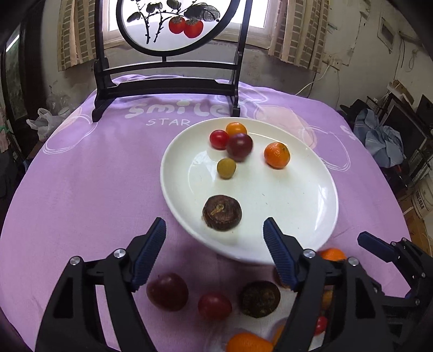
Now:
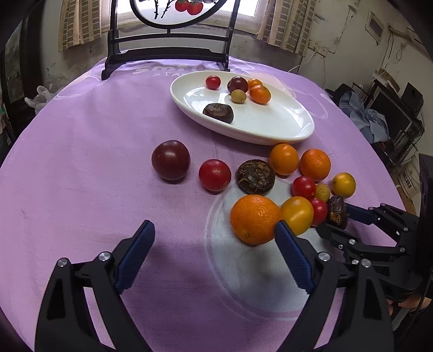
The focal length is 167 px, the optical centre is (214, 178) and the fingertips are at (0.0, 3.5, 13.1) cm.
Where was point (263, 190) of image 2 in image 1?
[264, 316]
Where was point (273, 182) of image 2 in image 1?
[276, 307]
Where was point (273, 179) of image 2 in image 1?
[277, 303]
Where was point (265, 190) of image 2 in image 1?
[267, 314]
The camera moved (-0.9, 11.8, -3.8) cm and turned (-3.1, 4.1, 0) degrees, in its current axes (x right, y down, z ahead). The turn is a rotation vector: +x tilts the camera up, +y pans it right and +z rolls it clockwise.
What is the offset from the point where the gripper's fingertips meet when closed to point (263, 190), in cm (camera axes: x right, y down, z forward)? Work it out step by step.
In image 1: (264, 316)
Lens distortion: too large to triangulate
Depth by eye ≈ 16.7 cm
Right of the camera ≈ 5.1 cm
Down from the camera ≈ 1.3 cm
Offset = (right, down, depth) − fingertips = (5.1, 1.3, 16.7) − (0.0, 3.5, 13.1) = (5.1, -2.2, 3.6) cm
Between the fingers? no
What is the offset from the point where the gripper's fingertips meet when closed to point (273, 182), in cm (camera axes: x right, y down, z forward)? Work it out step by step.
In image 1: (276, 307)
Lens distortion: too large to triangulate
Depth by eye ≈ 17.2 cm
Right of the camera ≈ 6.4 cm
Down from the camera ≈ 0.5 cm
Offset = (right, down, depth) − fingertips = (6.4, 0.5, 17.2) − (0.0, 3.5, 13.1) = (6.4, -3.0, 4.1) cm
Between the fingers? no
